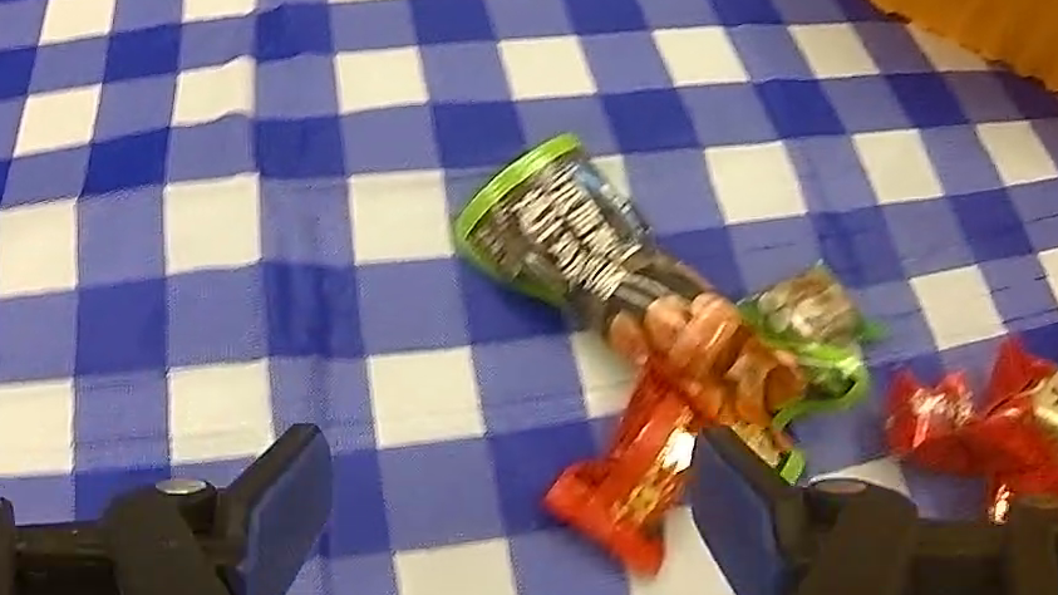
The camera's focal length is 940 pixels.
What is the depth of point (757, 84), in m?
0.32
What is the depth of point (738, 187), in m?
0.29
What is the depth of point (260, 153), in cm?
27.4
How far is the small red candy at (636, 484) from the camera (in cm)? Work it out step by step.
Real size ~ 4.2 cm
Edge pixels: (593, 543), (694, 408)
Apparent size = sqrt((694 - 593)**2 + (543 - 408)**2) = 169 px
Distance from the camera = focal length * real size / apparent size = 940 * 4.2 / 169 = 23.4 cm
